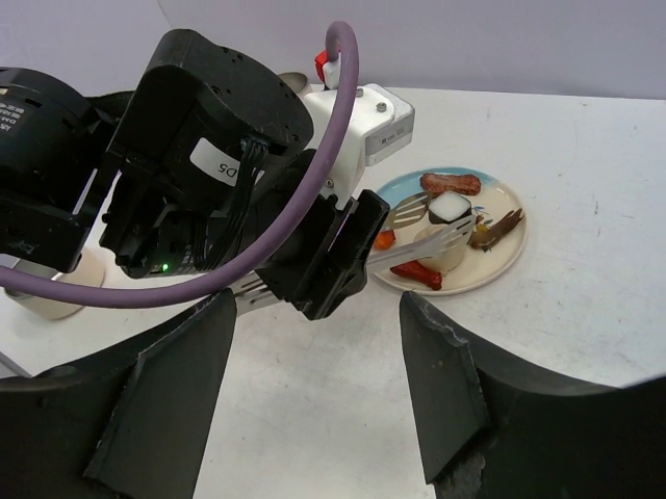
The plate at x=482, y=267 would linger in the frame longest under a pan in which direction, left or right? Right
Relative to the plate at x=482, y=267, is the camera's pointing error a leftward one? Yes
